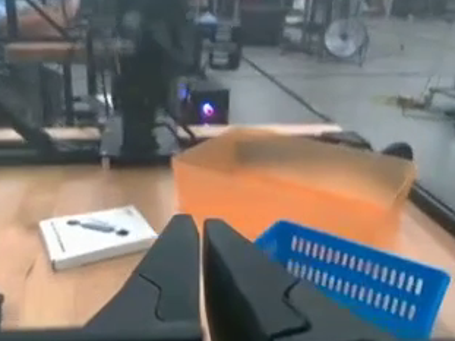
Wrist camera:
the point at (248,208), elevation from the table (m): 0.03
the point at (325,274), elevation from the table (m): 0.02
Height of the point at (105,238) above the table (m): 0.02
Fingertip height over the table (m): 0.23
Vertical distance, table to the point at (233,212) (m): 0.02
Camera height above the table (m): 0.29
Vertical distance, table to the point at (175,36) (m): 0.22
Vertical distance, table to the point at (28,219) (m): 0.00
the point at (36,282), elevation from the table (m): 0.00
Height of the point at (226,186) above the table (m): 0.05
